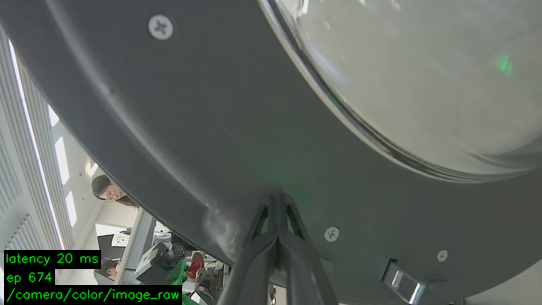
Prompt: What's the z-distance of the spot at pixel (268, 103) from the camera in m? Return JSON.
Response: {"answer_m": 0.110}

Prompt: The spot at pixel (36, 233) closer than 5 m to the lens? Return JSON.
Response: {"answer": true}

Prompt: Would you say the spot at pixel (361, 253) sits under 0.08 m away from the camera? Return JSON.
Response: {"answer": false}

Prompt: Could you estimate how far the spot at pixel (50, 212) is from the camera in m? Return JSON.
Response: {"answer_m": 2.599}

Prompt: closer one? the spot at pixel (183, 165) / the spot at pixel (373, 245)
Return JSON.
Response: {"answer": "spot at pixel (183, 165)"}

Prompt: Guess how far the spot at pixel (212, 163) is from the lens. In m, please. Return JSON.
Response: {"answer_m": 0.103}

